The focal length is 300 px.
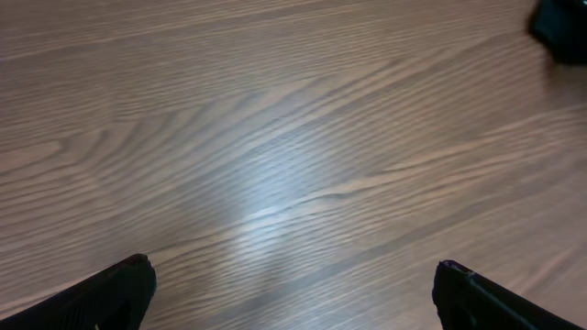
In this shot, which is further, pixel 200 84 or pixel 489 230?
pixel 489 230

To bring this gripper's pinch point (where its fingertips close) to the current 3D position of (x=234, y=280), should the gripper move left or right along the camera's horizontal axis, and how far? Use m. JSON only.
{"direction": "left", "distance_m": 0.054}

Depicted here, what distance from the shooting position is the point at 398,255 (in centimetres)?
30.9

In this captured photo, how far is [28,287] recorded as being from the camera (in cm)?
24.0

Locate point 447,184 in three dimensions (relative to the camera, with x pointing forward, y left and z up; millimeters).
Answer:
(338, -174, -21)

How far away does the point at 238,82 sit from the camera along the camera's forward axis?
12.31 inches

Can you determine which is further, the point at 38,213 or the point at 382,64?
the point at 382,64

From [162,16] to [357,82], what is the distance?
222 millimetres

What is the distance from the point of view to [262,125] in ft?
1.012

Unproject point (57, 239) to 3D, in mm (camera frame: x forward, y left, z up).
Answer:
(250, 202, -63)

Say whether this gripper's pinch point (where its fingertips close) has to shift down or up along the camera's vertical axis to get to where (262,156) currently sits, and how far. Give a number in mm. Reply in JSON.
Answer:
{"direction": "up", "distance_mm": 43}

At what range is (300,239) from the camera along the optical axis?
0.958 feet

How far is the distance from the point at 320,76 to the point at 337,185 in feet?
0.406

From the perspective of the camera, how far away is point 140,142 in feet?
0.921

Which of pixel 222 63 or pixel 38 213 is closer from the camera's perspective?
pixel 38 213

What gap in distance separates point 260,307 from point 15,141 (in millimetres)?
263

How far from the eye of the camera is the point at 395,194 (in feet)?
1.058

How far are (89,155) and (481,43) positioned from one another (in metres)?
0.480

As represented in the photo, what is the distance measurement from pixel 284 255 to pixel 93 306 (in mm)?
227

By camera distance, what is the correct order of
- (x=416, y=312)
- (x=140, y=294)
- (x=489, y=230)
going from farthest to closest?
(x=489, y=230) → (x=416, y=312) → (x=140, y=294)

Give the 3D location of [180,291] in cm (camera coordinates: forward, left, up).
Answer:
(26.1, 10.1, -11.0)

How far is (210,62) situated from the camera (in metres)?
0.311

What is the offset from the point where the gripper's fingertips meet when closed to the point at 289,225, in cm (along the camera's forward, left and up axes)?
(19.8, 0.4, -2.4)

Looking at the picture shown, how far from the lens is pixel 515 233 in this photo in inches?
13.52

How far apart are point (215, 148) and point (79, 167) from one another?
120mm

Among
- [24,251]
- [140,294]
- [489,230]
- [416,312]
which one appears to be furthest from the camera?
[489,230]

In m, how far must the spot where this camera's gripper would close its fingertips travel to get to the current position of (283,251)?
0.197
